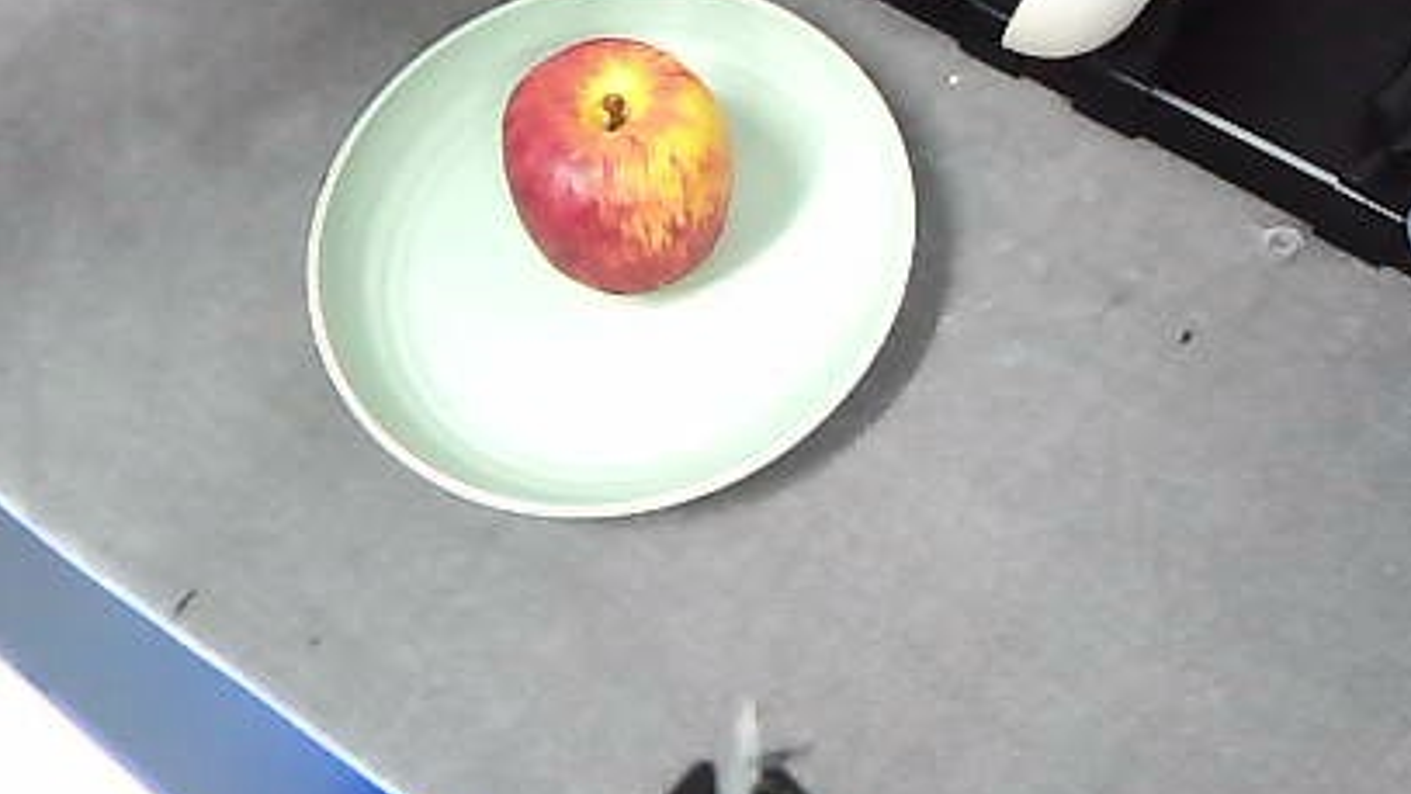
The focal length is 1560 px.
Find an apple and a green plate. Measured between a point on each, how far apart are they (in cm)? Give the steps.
Apple: at (611, 133), depth ≈ 46.7 cm
Green plate: at (532, 393), depth ≈ 51.1 cm
Offset in the image plane ≈ 8.0 cm
Depth offset = 51.1 - 46.7 = 4.4 cm
Distance = √(offset in the image plane² + depth offset²) = √(8.0² + 4.4²) = 9.1 cm
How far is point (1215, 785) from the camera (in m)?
0.443
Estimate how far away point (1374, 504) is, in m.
0.466
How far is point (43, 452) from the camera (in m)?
0.529
